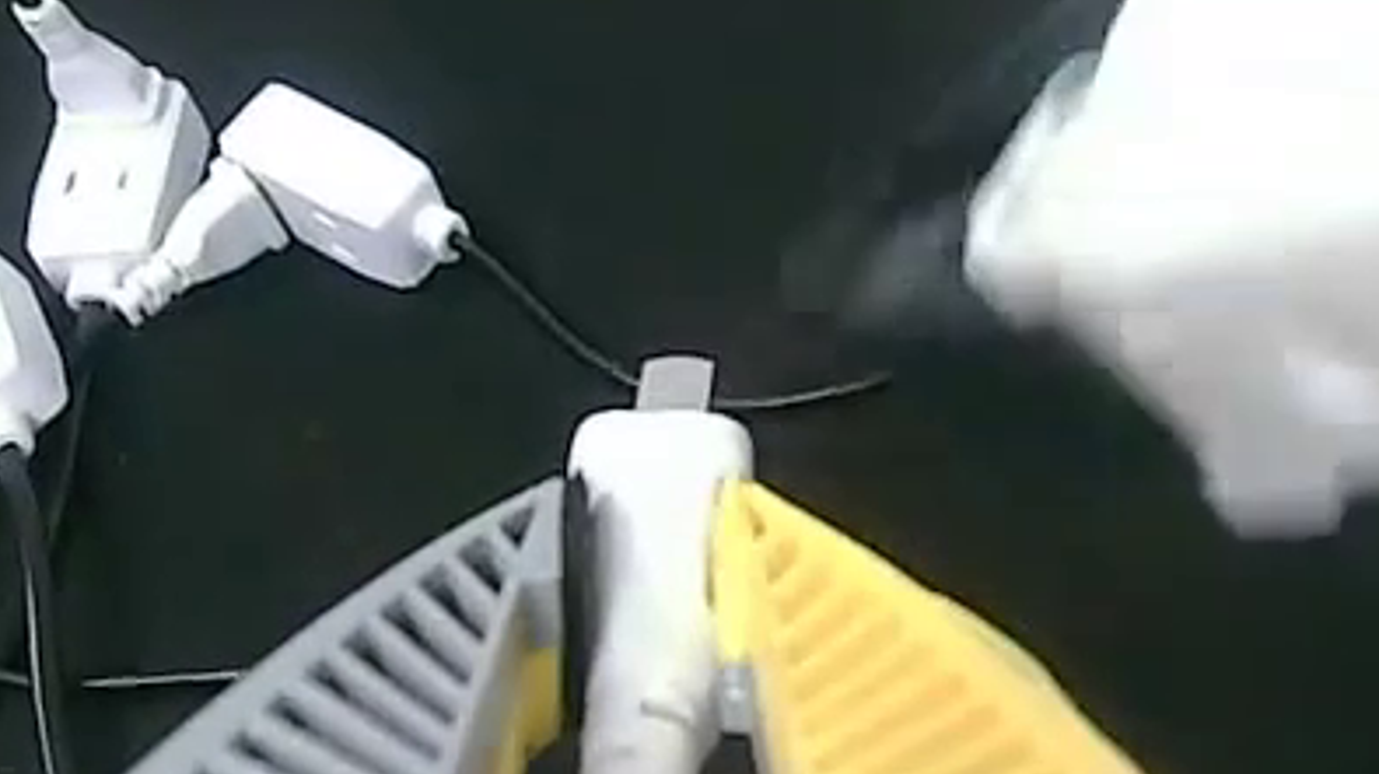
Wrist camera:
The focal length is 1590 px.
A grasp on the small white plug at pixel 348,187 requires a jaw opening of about 2.9 centimeters.
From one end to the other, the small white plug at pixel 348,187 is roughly 5.9 centimeters.
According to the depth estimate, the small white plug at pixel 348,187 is 34.1 centimeters from the camera.
